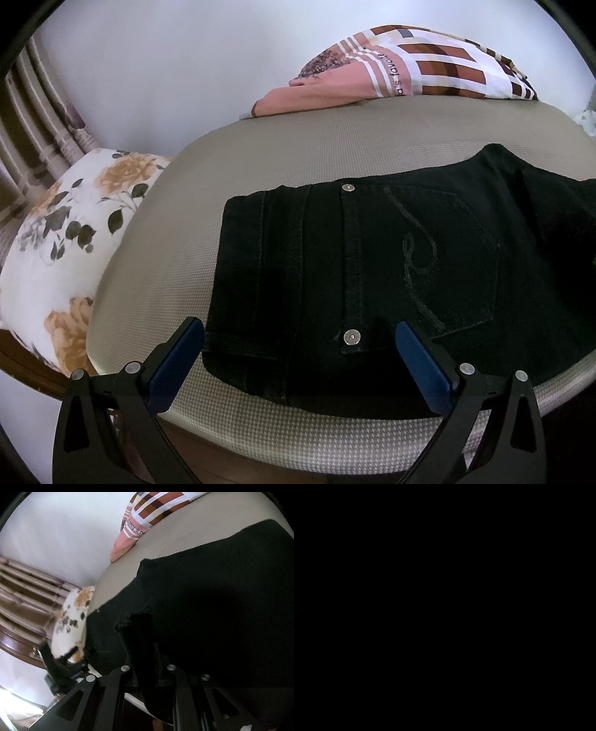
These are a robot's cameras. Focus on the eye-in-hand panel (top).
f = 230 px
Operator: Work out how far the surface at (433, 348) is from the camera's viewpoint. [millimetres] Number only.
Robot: 76
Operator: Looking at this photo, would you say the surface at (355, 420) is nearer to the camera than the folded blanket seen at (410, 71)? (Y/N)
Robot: Y
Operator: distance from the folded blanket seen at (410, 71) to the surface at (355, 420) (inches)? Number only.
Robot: 19.5
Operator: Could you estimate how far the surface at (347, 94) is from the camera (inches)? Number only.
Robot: 13.8
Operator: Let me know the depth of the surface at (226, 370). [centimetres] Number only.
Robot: 12.6
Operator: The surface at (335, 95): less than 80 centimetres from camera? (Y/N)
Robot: Y
